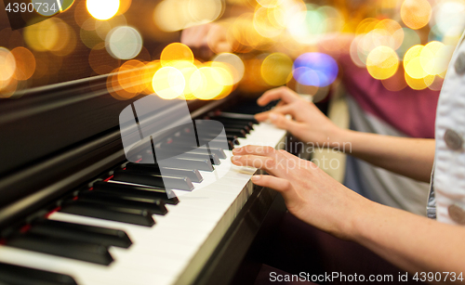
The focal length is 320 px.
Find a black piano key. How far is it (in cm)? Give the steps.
Location: (62, 248)
Edges: (8, 239), (112, 257)
Apparent size = √((112 - 8)² + (257 - 239)²) = 106 px
Real size ≈ 8.5 cm
Depth = focal length × real size / apparent size = 320 × 8.5 / 106 = 25.7 cm
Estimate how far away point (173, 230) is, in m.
0.28
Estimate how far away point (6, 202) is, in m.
0.28
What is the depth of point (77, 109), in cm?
34.1
